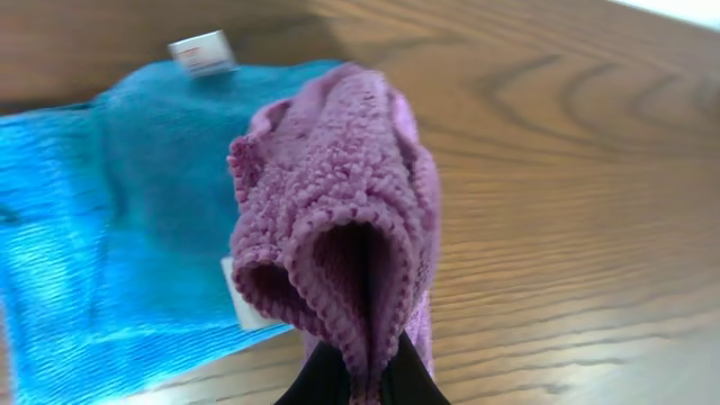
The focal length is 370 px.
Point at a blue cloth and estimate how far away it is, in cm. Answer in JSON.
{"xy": [118, 207], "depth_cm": 15.6}
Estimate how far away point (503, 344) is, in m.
0.28
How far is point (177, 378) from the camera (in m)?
0.18
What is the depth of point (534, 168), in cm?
30.2
